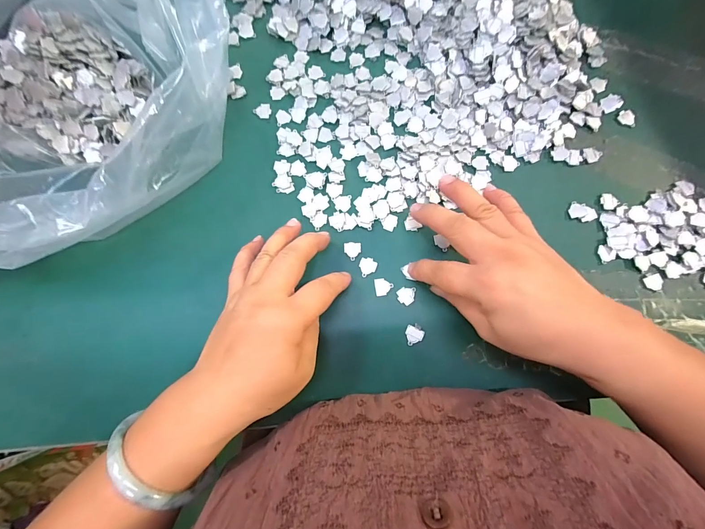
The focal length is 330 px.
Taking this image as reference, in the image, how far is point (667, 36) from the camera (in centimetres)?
31.4

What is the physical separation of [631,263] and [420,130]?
0.685 ft

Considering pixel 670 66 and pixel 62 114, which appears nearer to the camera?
pixel 62 114

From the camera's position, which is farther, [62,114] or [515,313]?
[62,114]

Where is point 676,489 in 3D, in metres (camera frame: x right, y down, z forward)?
(0.138, 0.096, 0.139)

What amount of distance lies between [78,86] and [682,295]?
0.52 metres

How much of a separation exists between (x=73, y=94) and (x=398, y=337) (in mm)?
330

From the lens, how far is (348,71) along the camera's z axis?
1.003ft

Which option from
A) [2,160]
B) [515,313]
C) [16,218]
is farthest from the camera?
[2,160]

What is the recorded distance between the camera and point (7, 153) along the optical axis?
10.45 inches

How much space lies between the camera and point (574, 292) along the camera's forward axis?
7.77 inches

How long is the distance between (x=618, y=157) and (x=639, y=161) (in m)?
0.02

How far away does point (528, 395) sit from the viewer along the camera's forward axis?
0.689 ft

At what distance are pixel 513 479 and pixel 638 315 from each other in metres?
0.13

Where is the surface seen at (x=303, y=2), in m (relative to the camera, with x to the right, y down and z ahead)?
(-0.046, -0.247, 0.307)

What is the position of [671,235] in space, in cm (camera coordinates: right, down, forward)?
(26.4, -2.4, 26.9)

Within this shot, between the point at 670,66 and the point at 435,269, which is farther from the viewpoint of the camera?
the point at 670,66

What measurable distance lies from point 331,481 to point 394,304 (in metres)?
0.14

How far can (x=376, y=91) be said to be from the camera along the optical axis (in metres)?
0.30

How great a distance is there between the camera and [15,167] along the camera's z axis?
265mm

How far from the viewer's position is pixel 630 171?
0.28 m

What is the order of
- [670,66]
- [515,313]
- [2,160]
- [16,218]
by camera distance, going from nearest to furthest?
[515,313], [16,218], [2,160], [670,66]

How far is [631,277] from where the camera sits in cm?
26.9
